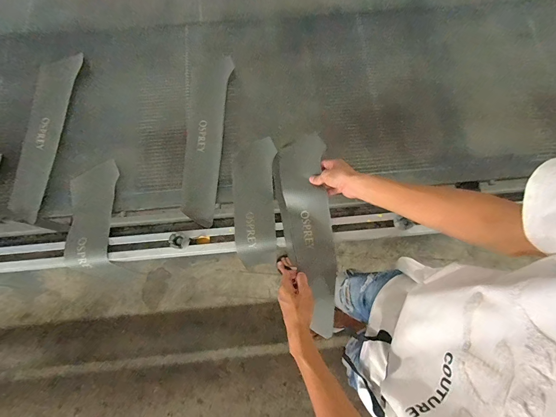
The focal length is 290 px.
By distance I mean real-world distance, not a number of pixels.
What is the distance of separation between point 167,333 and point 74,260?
0.819 m

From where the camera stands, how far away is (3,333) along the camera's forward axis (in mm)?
1353

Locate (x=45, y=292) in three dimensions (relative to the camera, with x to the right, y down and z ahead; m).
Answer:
(-1.067, 0.385, 1.328)

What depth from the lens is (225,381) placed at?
4.157 feet

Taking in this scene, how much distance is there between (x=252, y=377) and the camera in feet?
4.182

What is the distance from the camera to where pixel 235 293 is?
1357mm

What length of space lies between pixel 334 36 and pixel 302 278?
0.672 metres

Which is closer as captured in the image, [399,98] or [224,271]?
[399,98]

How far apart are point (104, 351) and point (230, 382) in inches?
23.08

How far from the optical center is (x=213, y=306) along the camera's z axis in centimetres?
134.4

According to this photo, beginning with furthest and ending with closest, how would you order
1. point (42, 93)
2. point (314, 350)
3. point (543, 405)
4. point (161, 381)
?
1. point (161, 381)
2. point (42, 93)
3. point (314, 350)
4. point (543, 405)

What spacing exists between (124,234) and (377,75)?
759 millimetres

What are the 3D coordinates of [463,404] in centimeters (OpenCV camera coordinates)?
(19.8, 21.0, 30.8)

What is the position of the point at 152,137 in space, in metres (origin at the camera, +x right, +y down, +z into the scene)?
(-0.320, -0.180, 0.738)

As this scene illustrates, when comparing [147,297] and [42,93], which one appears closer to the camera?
[42,93]

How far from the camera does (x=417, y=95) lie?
79.1 cm

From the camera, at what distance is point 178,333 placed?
1316 mm

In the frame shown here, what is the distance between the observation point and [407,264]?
60.0 cm

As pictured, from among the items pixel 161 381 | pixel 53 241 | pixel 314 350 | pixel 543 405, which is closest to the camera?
pixel 543 405

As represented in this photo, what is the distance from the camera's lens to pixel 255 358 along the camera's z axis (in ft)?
4.238

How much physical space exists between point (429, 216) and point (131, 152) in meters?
0.689

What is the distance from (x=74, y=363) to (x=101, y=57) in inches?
50.76

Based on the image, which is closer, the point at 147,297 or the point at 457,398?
the point at 457,398
